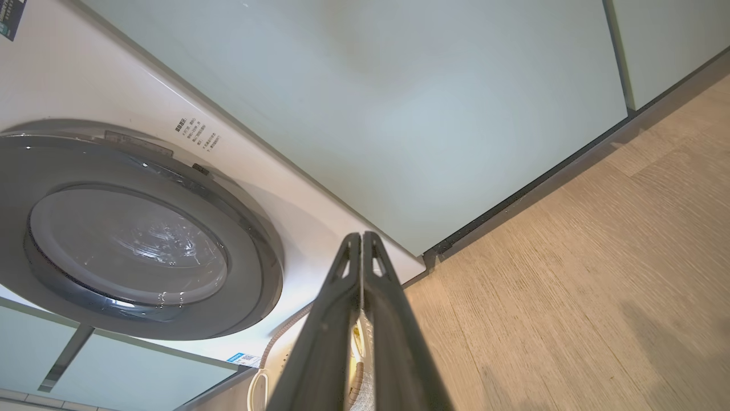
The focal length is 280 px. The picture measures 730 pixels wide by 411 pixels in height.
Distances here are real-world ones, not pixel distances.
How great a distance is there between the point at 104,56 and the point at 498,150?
1.640 ft

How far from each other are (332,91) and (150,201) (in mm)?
303

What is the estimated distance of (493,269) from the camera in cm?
51.6

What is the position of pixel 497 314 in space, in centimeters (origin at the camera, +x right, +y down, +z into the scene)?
(22.9, 18.9, 46.6)

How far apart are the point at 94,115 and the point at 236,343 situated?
1.922 ft

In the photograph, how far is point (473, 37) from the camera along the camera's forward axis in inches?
12.51

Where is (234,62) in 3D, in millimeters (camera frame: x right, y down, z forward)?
(-138, -153, 296)

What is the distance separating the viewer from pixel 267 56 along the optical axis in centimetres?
29.7

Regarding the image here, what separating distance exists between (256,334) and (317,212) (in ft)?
1.355

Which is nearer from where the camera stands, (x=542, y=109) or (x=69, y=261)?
(x=542, y=109)

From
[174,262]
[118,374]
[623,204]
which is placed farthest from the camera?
[118,374]

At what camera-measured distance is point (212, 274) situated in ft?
1.710

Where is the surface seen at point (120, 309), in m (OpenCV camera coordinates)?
(-0.468, 0.205, 0.519)

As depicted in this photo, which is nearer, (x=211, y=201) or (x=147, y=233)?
(x=211, y=201)

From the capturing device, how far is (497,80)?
0.352m

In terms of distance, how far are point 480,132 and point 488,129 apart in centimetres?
1.2

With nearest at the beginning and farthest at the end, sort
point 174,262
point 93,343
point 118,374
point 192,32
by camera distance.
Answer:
1. point 192,32
2. point 174,262
3. point 93,343
4. point 118,374

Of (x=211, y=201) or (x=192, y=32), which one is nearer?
(x=192, y=32)

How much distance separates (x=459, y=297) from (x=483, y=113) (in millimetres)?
339

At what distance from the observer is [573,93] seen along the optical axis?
1.246 ft

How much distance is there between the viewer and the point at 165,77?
294 millimetres

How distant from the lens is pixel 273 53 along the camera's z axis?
29.7 cm

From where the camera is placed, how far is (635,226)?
0.399 metres
